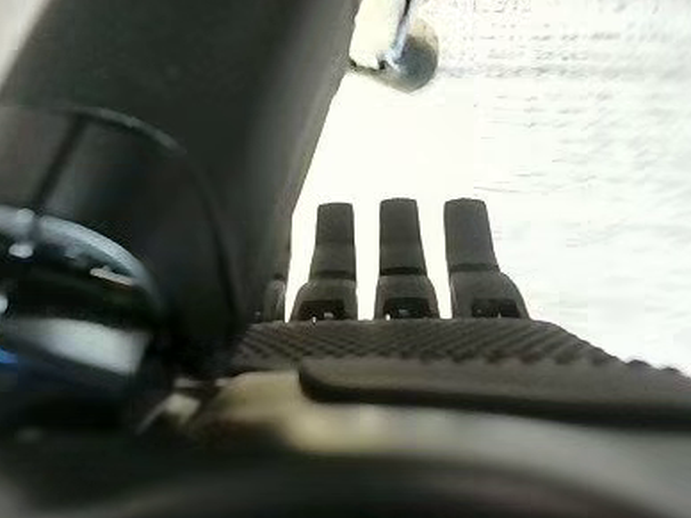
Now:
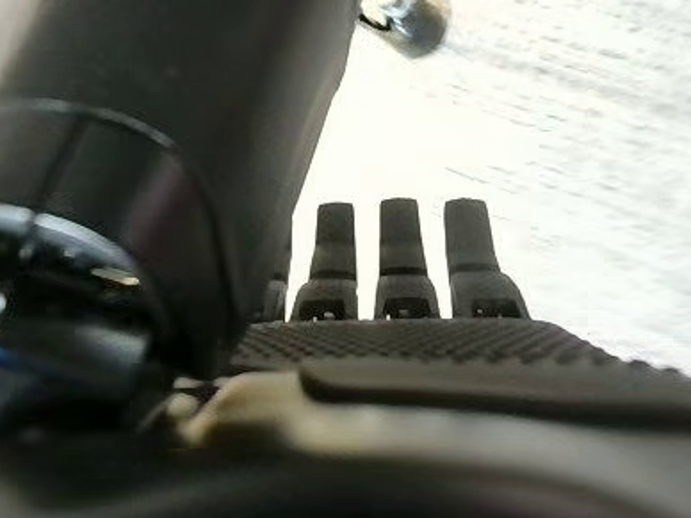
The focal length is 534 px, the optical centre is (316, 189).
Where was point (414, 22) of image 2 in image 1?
[405, 57]
